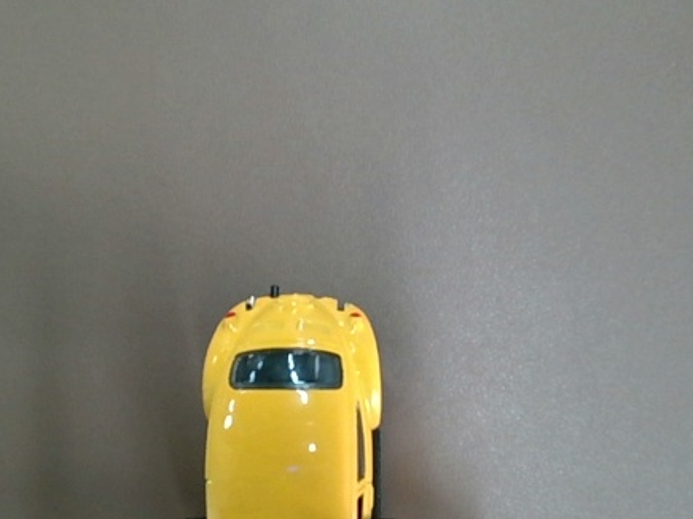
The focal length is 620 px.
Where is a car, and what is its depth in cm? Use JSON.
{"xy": [292, 376], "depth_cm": 13.9}
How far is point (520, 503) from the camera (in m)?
0.166
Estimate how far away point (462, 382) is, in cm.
17.0
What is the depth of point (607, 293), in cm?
16.9
